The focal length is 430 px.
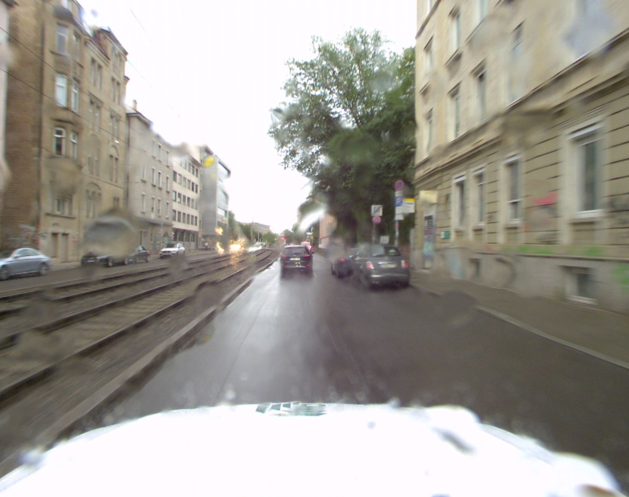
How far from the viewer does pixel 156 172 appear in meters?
49.5

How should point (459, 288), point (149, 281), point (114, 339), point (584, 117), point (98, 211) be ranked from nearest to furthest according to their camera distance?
point (114, 339) → point (584, 117) → point (459, 288) → point (149, 281) → point (98, 211)

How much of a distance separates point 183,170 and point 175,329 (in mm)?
67120

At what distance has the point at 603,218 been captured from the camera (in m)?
9.03

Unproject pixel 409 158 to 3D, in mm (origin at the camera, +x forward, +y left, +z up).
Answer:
(22823, -4859, 4671)

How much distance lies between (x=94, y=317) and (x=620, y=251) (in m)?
10.5

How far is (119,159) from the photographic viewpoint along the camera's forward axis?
38.4m

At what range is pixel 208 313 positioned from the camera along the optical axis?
28.8ft

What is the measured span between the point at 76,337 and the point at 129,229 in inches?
1535

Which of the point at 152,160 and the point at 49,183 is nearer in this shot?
the point at 49,183

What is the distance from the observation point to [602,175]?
907 centimetres

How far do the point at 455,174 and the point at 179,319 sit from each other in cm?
1255

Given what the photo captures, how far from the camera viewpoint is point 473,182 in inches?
607

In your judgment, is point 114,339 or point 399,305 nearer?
point 114,339

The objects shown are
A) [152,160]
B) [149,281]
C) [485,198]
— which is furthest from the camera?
[152,160]

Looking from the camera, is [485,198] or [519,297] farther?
[485,198]

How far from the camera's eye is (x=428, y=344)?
21.1 ft

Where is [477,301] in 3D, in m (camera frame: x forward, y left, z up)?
(10.04, -3.67, -1.19)

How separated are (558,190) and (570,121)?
1544 mm

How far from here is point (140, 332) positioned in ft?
23.4

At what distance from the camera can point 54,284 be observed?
1399cm

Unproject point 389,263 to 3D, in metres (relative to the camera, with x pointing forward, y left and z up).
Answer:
(14.32, -2.41, -0.49)

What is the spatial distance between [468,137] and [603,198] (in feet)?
24.0
